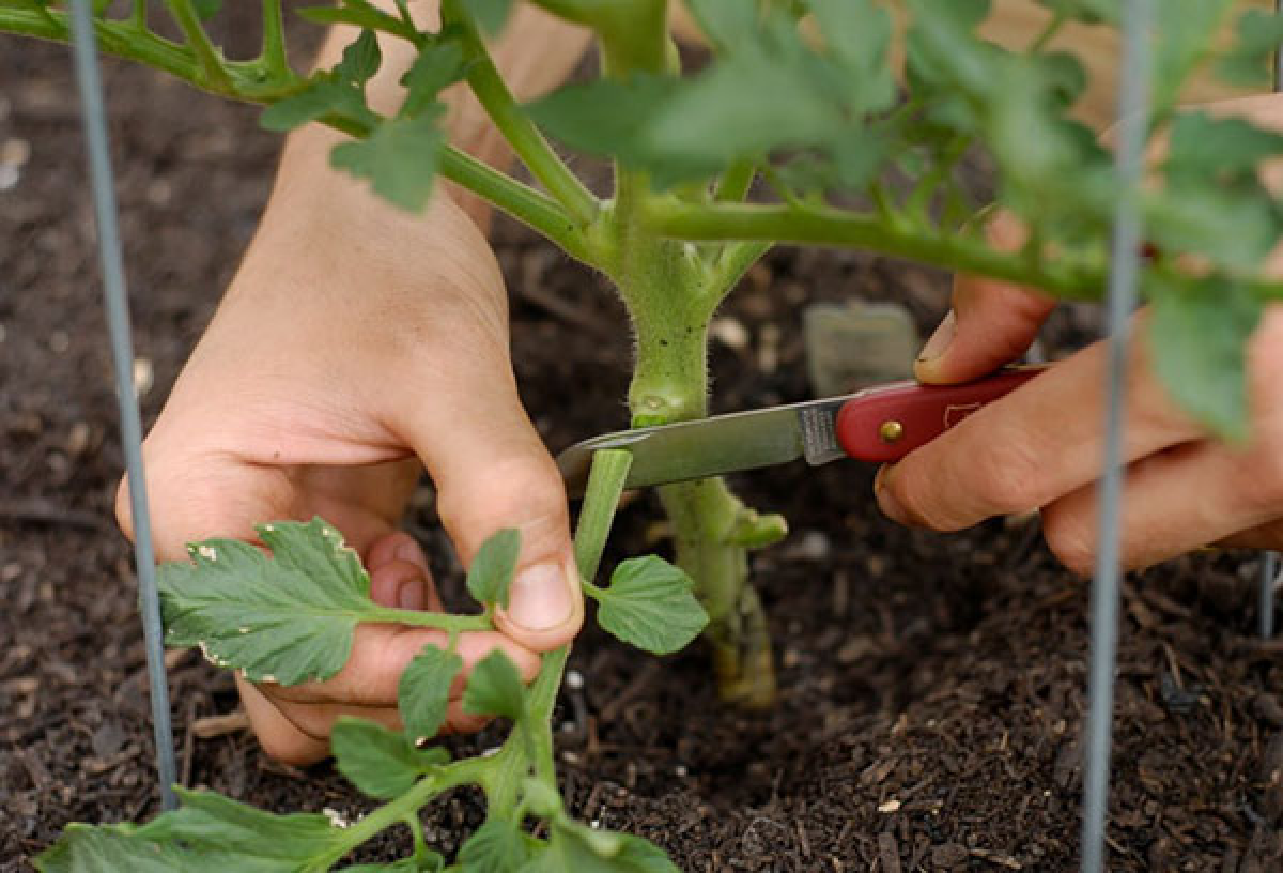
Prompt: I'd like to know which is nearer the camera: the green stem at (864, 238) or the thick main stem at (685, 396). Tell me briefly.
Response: The green stem.

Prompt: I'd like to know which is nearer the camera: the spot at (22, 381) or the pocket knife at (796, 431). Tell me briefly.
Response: The pocket knife at (796, 431).

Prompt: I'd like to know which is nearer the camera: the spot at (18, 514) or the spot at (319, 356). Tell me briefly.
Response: The spot at (319, 356).

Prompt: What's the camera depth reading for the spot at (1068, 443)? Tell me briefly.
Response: Roughly 47.8 cm from the viewpoint.

